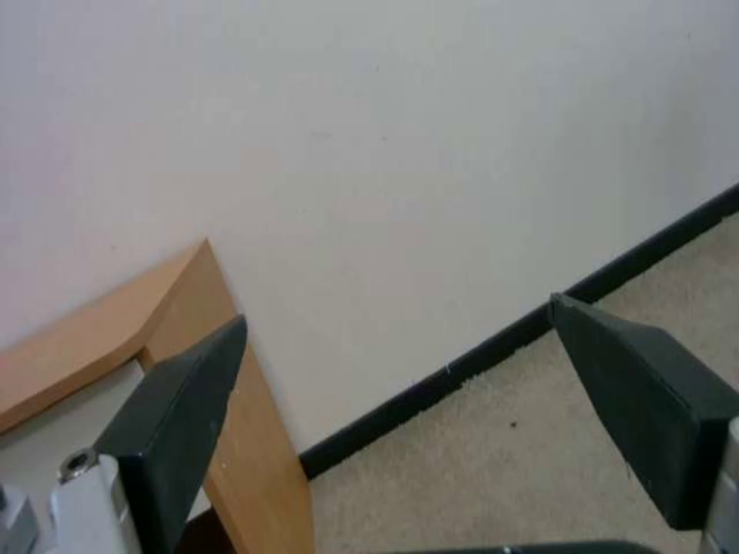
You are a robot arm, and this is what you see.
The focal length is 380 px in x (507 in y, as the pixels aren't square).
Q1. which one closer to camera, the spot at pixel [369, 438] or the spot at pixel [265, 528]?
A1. the spot at pixel [265, 528]

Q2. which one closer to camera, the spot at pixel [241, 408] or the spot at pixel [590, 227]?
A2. the spot at pixel [241, 408]

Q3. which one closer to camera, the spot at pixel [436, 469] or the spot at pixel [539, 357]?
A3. the spot at pixel [436, 469]

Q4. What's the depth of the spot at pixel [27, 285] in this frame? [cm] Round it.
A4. around 63 cm

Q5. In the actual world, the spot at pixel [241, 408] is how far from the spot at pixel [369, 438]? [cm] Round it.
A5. around 38 cm

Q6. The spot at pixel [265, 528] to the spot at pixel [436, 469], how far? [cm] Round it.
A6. around 36 cm

